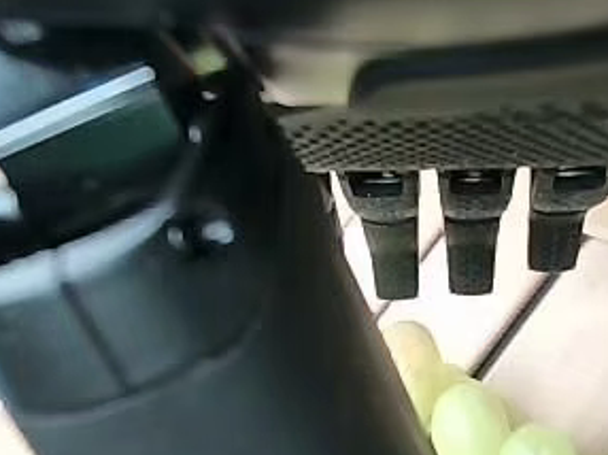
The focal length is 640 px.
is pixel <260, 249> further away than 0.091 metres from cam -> No.
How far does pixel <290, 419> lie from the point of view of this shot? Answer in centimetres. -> 6
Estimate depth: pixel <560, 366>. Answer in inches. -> 8
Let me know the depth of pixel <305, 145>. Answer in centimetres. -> 9
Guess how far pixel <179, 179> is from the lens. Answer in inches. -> 2
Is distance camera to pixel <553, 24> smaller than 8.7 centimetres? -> Yes.
